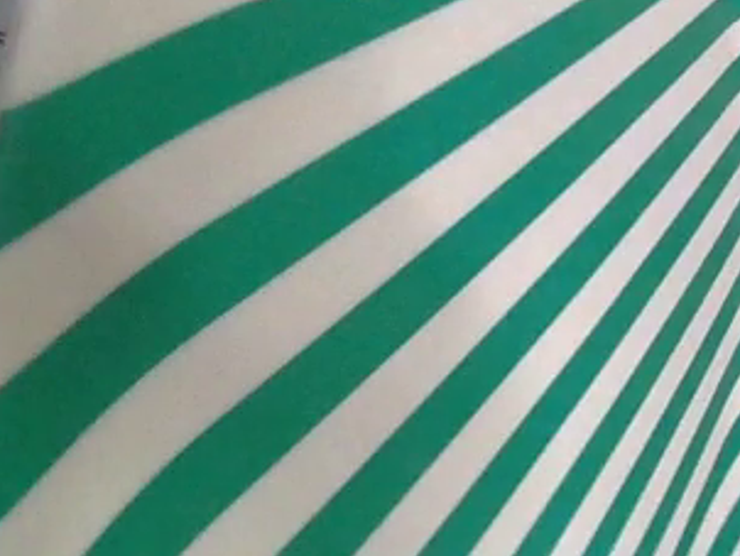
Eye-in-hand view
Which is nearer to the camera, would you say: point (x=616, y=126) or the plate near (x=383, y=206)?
plate near (x=383, y=206)
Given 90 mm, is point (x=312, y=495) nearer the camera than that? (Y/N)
N.
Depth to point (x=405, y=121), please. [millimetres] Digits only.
144
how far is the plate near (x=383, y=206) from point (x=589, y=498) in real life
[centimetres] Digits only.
9.4
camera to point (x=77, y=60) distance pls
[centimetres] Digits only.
10.3
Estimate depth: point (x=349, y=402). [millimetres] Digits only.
142
